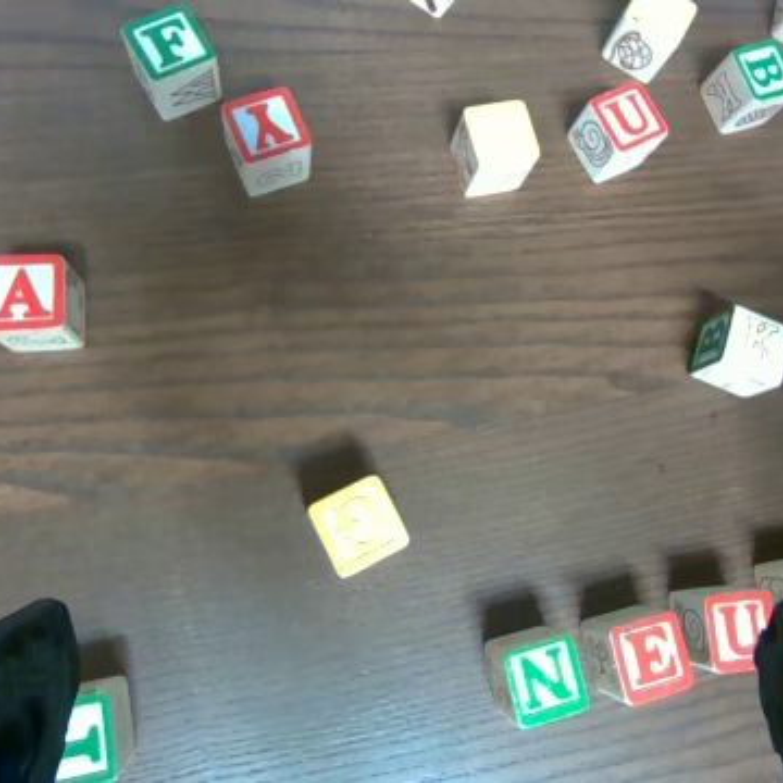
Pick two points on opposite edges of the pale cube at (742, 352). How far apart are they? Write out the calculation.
True span ≈ 3.6 cm
Endpoints: (728, 389), (758, 314)
Apparent span = √((758 - 728)² + (389 - 314)²) = 81 px
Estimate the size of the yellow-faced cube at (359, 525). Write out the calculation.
True span ≈ 3.0 cm
Endpoints: (322, 544), (394, 508)
Apparent span = √((394 - 322)² + (544 - 508)²) = 80 px
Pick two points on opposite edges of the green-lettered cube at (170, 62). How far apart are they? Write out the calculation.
True span ≈ 3.4 cm
Endpoints: (137, 76), (212, 46)
Apparent span = √((212 - 137)² + (76 - 46)²) = 81 px
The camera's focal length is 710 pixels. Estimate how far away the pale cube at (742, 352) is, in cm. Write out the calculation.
Depth = focal length · true span / apparent span = 710 · 3.6 / 81 = 31.6 cm
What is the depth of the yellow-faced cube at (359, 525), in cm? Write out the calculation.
Depth = focal length · true span / apparent span = 710 · 3.0 / 80 = 26.6 cm
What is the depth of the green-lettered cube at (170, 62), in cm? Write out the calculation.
Depth = focal length · true span / apparent span = 710 · 3.4 / 81 = 29.8 cm
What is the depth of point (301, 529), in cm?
29.6
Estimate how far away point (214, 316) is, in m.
0.31
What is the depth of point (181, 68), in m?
0.30
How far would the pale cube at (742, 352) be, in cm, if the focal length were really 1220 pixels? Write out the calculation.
Depth = focal length · true span / apparent span = 1220 · 3.6 / 81 = 54.2 cm
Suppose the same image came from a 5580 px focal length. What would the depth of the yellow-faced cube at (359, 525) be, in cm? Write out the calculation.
Depth = focal length · true span / apparent span = 5580 · 3.0 / 80 = 209.2 cm
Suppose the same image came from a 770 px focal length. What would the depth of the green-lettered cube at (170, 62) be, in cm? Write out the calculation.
Depth = focal length · true span / apparent span = 770 · 3.4 / 81 = 32.3 cm
